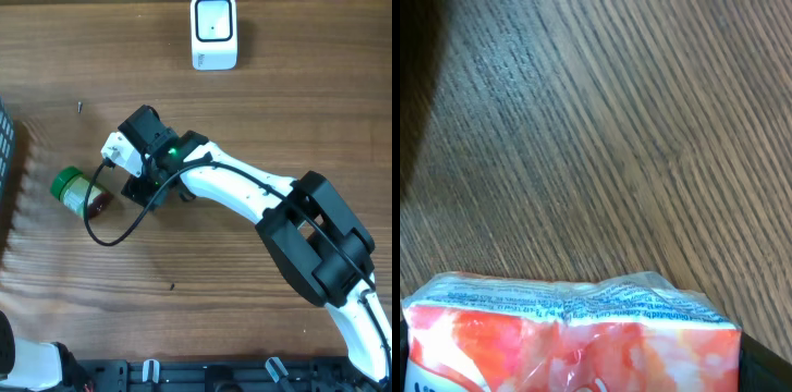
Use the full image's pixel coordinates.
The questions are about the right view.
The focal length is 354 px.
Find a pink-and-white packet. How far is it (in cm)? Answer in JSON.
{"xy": [570, 333], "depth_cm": 6.7}
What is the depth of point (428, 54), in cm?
10.0
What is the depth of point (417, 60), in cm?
10.0
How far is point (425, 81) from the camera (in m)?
0.100
